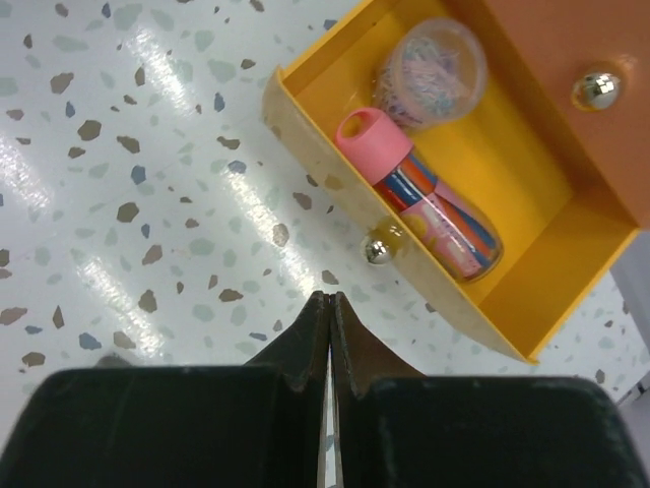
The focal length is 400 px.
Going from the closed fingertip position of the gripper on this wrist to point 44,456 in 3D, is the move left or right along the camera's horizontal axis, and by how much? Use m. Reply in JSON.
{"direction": "left", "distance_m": 0.020}

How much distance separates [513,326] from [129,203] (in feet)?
1.028

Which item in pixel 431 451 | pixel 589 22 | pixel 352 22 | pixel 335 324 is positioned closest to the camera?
pixel 431 451

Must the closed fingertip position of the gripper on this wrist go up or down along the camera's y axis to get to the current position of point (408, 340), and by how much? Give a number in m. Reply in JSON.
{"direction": "down", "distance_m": 0.074}

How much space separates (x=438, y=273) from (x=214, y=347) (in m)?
0.223

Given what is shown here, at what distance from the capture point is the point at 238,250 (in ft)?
1.180

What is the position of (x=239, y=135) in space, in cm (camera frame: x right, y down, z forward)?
(-8.3, -10.1, 35.2)

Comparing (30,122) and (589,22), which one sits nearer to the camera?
(589,22)

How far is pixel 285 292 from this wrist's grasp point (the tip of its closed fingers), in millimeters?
229

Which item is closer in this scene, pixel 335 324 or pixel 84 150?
pixel 335 324

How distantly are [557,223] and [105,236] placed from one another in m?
0.370

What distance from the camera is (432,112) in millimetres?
240

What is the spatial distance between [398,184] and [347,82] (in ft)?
0.282

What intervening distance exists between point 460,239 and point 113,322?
28.8 centimetres

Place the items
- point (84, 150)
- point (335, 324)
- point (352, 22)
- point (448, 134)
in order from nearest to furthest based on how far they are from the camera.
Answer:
point (335, 324), point (352, 22), point (448, 134), point (84, 150)

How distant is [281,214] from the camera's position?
0.367 m

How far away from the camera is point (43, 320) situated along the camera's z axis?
0.322 m

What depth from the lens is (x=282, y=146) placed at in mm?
363

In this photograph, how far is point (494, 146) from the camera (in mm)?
308

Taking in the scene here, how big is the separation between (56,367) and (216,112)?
0.253 m

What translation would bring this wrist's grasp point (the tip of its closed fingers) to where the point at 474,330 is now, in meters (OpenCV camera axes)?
(0.095, 0.035, 0.114)

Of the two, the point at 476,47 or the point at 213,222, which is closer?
the point at 476,47

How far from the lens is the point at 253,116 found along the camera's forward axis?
1.162 feet

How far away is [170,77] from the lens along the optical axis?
1.096 feet

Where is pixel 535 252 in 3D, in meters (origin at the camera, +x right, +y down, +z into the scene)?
(0.159, 0.002, 0.312)

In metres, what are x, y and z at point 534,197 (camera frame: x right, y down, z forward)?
(0.162, -0.042, 0.320)

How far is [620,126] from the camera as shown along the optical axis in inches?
7.98
